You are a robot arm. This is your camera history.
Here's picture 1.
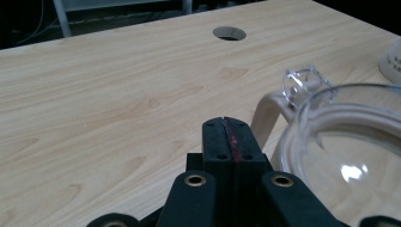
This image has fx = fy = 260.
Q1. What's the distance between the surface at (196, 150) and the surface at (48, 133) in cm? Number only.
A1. 12.7

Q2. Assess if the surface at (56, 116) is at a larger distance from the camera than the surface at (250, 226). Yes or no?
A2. yes

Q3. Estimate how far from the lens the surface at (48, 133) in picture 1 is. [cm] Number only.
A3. 21.8

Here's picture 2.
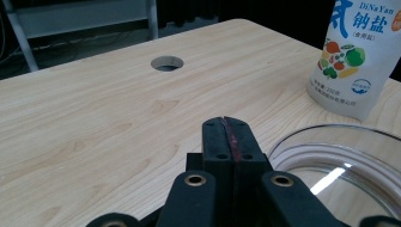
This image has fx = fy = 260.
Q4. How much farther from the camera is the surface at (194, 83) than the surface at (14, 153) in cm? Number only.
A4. 11.3

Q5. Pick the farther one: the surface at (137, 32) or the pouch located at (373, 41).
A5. surface at (137, 32)

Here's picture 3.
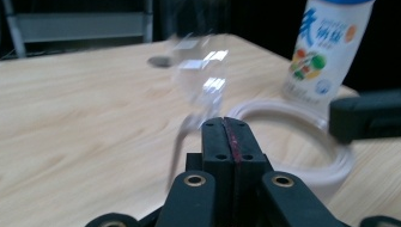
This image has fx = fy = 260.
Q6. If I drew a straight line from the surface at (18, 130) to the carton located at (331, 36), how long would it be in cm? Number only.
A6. 36.9

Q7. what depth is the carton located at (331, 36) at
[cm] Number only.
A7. 32.5

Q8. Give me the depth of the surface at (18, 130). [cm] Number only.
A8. 25.9

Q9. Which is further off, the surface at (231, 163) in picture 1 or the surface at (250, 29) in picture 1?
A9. surface at (250, 29) in picture 1

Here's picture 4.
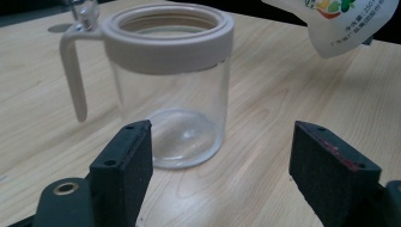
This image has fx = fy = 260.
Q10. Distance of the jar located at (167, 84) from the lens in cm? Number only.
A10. 14.5

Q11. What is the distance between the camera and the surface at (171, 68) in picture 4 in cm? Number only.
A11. 13.7

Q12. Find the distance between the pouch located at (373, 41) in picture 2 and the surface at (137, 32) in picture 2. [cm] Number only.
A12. 185.2

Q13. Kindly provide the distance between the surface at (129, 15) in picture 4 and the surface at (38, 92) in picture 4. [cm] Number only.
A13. 16.1

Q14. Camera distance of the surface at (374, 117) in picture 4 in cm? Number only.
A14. 23.8

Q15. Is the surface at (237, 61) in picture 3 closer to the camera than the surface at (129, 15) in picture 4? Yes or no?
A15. no

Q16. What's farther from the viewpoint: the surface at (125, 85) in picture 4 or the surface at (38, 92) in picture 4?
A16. surface at (38, 92) in picture 4

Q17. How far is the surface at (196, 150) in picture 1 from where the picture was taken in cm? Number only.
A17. 21.6

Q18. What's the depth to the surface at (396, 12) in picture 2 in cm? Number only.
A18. 24.5

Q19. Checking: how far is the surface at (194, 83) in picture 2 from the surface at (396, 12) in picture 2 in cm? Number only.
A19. 22.6

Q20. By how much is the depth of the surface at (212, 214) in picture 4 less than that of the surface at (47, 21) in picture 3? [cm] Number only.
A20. 122.9

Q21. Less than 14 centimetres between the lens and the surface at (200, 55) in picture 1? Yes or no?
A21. no

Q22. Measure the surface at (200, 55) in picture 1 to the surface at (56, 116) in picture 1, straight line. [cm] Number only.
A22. 18.1

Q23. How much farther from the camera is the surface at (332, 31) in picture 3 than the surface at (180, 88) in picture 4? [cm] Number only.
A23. 17.6

